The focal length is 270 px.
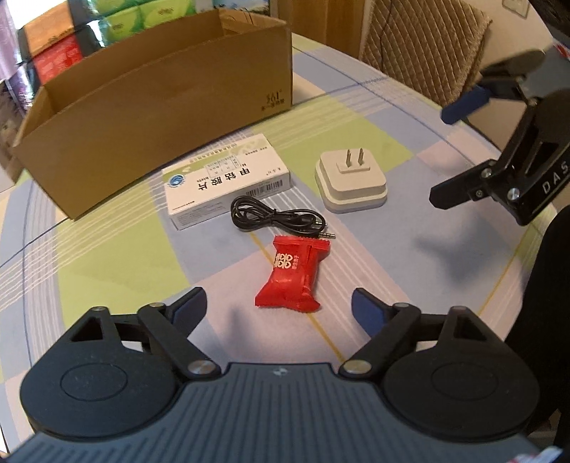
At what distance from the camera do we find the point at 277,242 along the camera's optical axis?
0.22 metres

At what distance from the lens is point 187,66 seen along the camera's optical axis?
21.9 cm

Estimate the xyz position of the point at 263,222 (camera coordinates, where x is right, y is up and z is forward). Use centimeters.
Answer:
(-1.5, 0.4, 23.7)

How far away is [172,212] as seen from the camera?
229 mm

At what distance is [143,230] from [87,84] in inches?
11.67

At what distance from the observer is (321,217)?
9.32 inches

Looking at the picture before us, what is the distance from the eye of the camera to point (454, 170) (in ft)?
0.92

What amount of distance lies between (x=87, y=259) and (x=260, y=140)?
232 millimetres

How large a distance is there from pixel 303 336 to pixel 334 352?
0.088 feet

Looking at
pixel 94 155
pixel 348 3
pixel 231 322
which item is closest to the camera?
pixel 231 322

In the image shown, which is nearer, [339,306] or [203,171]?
[339,306]

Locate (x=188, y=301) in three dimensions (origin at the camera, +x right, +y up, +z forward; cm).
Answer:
(-4.3, -3.5, 11.7)

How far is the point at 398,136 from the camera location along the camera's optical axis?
316 millimetres

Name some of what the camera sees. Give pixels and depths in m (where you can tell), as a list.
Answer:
- coiled black cable [274, 217]
- red candy packet [289, 276]: 0.191 m
- checked table [107, 249]: 0.236 m
- medicine box [228, 185]: 0.243 m
- open cardboard box [160, 100]: 0.230 m

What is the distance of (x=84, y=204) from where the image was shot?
0.834 ft

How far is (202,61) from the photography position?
22.5cm

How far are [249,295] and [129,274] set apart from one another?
0.394 feet

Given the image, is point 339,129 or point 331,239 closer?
point 331,239
